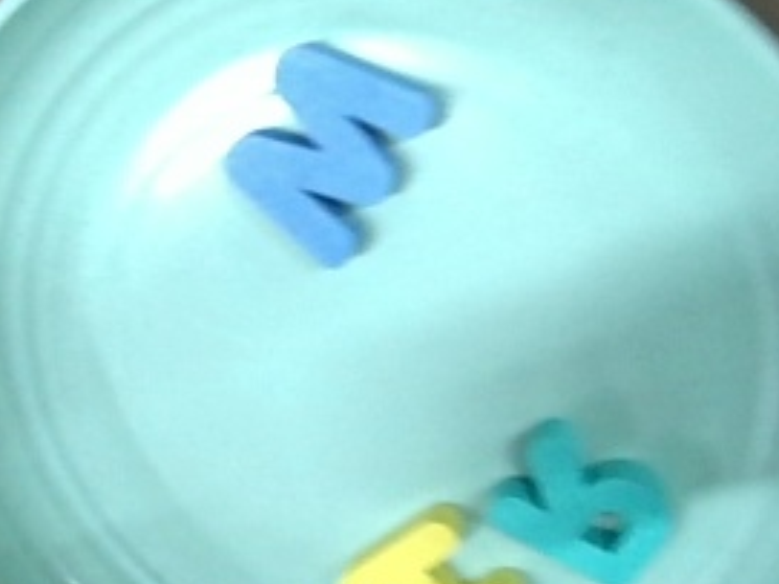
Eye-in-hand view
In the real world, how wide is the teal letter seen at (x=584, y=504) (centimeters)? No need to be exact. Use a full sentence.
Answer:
The teal letter seen at (x=584, y=504) is approximately 3 centimeters in width.
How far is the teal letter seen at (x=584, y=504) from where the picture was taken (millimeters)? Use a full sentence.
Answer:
Measured from the camera, the teal letter seen at (x=584, y=504) is 227 millimeters away.
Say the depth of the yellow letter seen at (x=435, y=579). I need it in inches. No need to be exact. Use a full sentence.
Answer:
The yellow letter seen at (x=435, y=579) sits 9 inches from the camera.
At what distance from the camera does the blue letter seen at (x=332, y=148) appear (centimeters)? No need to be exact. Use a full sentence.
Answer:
Along the camera's viewing axis, the blue letter seen at (x=332, y=148) is 22 centimeters out.
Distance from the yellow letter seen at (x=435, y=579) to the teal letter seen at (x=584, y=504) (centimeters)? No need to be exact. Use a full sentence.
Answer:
The direct distance between the teal letter seen at (x=584, y=504) and the yellow letter seen at (x=435, y=579) works out to 4 centimeters.
